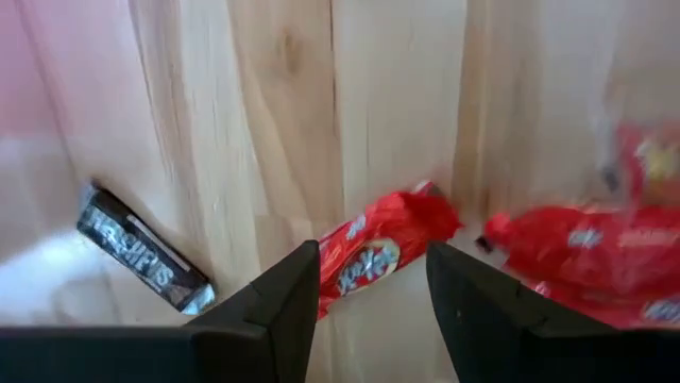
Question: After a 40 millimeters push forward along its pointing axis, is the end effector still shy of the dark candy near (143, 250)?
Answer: Yes.

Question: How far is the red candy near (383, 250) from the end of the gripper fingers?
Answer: About 26 millimeters.

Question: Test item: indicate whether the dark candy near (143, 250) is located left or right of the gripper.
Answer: Left, no doubt.

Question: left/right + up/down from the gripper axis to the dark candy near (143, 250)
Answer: It's 111 millimeters left and 30 millimeters down.

